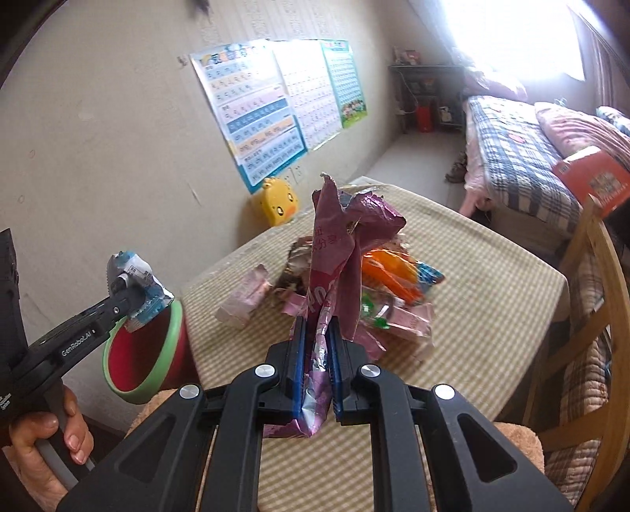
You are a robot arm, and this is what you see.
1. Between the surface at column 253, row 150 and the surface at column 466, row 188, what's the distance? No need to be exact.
0.72 m.
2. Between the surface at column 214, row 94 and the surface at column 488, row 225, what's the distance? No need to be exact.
0.89 m.
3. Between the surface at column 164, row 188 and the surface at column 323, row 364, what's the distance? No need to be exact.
0.70 m.
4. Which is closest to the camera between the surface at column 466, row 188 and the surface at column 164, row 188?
The surface at column 466, row 188.
